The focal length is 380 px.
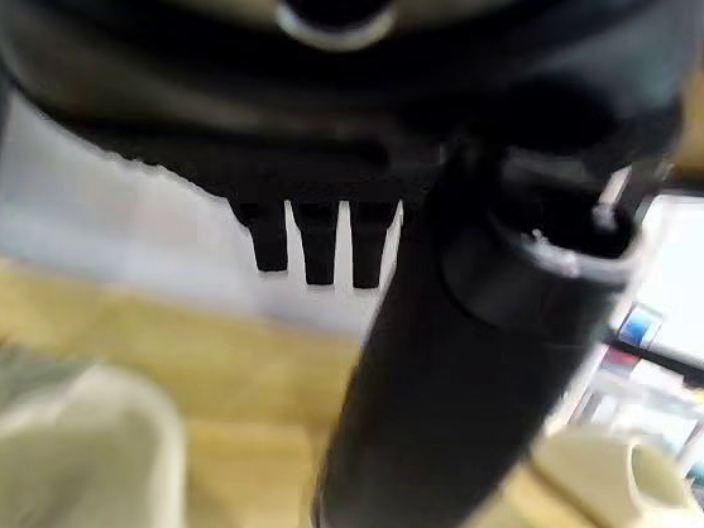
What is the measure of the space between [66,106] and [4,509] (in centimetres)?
16.7

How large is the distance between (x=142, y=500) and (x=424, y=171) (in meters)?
0.147

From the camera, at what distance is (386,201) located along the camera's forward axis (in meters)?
0.070

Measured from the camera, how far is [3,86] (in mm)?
193

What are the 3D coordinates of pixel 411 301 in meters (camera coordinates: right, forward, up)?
(0.010, 0.063, -0.006)

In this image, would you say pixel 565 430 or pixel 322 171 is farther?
pixel 565 430

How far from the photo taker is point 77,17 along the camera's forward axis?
1.64 inches

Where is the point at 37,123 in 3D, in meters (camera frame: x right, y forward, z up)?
(-0.163, 0.205, 0.073)

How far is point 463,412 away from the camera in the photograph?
6.6cm

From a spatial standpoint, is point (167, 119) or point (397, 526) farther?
point (397, 526)

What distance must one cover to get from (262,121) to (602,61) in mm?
40

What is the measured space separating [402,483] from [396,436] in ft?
0.043

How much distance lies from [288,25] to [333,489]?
0.305ft

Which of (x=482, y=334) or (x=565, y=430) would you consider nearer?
(x=482, y=334)

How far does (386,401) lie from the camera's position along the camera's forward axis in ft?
0.233

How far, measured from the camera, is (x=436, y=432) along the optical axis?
69 mm

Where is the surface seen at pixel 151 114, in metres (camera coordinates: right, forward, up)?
(-0.026, 0.051, 0.019)

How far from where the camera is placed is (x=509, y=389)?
62 mm

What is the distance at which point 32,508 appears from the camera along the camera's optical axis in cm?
13.9

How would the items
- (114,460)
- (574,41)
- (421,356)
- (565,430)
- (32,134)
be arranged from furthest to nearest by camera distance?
1. (565,430)
2. (32,134)
3. (114,460)
4. (421,356)
5. (574,41)

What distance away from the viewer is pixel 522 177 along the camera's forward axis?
0.054 metres

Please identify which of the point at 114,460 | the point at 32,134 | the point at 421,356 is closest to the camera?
the point at 421,356
